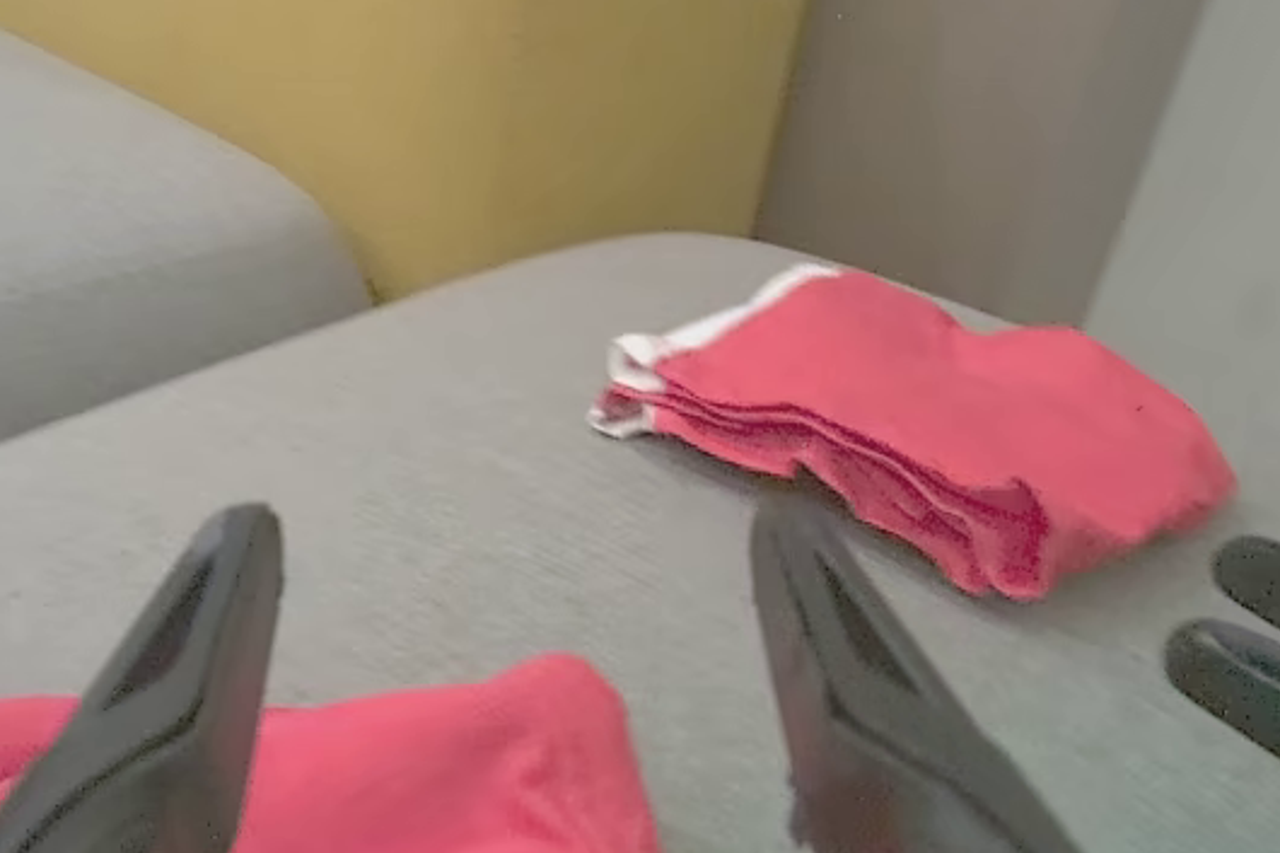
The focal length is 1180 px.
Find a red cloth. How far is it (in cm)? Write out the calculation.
Position in the image: (996, 445)
Endpoints: (700, 318), (1177, 530)
Span in the image = √((1177 - 700)² + (530 - 318)²) = 522 px
Physical span ≈ 15.7 cm
Depth = focal length · physical span / span in the image = 1180 · 15.7 / 522 = 35.5 cm
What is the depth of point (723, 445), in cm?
35.7
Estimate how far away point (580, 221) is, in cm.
75.3
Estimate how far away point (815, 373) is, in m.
0.367
